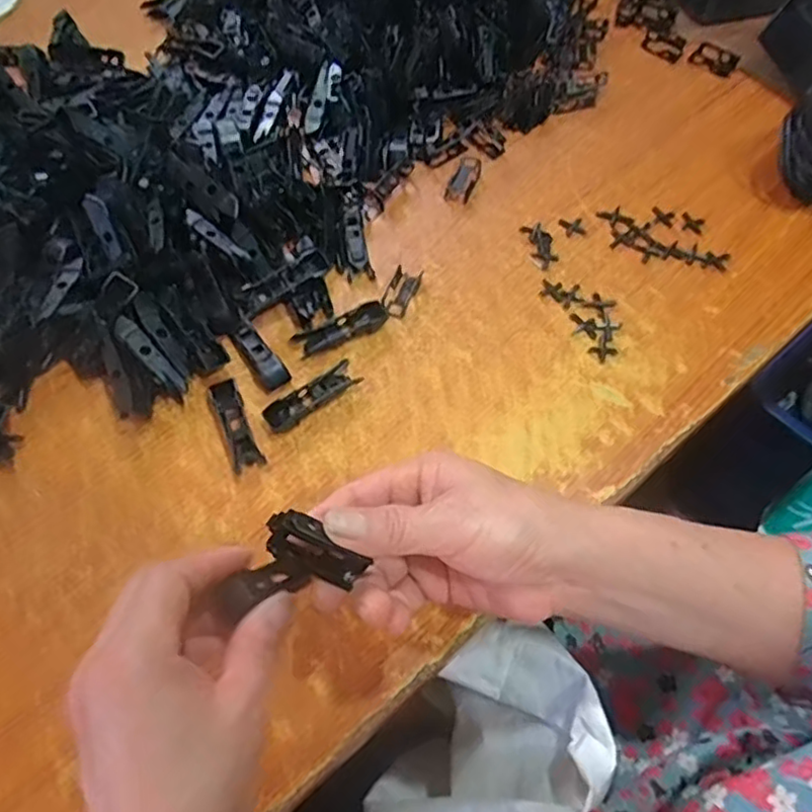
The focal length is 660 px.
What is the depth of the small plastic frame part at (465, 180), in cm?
53.0
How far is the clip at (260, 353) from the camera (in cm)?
44.7
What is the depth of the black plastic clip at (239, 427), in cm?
42.3
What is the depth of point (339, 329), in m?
0.456
